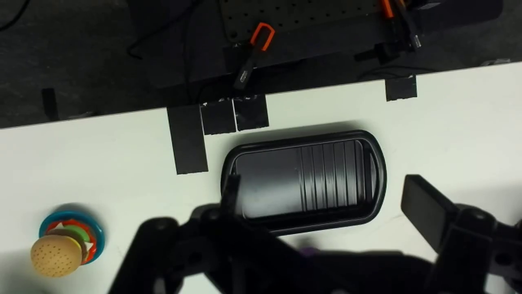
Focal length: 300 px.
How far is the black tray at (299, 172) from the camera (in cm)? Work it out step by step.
Real size ≈ 15.3 cm
Edge pixels: (298, 137), (310, 230)
Apparent size = √((310 − 298)² + (230 − 137)²) = 94 px
Distance = focal length × real size ÷ apparent size = 300 × 15.3 ÷ 94 = 48.8 cm
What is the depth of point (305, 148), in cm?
47.9
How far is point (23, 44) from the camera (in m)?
1.120
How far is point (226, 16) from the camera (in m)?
0.464
